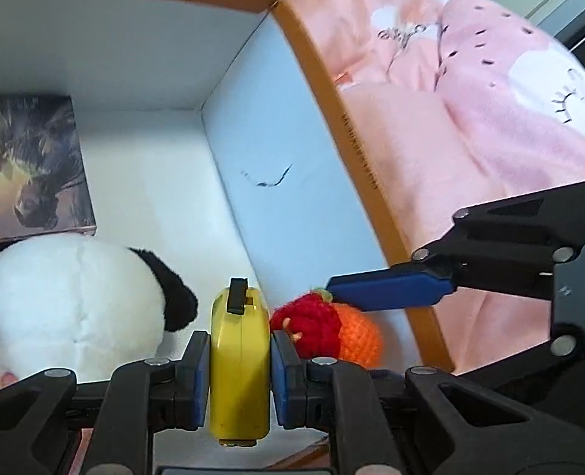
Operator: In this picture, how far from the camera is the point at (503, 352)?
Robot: Around 0.272 meters
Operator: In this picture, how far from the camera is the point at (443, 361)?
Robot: Around 0.185 meters
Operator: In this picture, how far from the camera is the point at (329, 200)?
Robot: Around 0.229 meters
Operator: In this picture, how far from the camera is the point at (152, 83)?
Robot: Around 0.261 meters
